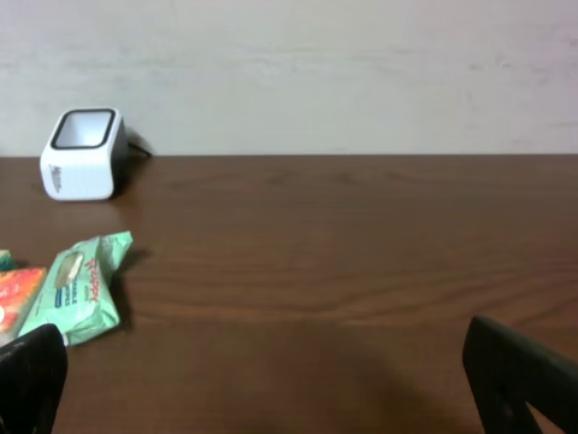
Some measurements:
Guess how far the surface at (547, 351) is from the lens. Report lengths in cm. 8.1 centimeters
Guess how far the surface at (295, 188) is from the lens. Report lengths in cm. 51.7 centimeters
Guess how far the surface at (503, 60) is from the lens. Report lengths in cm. 56.6 centimeters
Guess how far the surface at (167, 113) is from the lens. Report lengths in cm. 57.4 centimeters
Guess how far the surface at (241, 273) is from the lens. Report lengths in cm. 37.0 centimeters
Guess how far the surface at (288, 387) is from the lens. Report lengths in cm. 27.0 centimeters
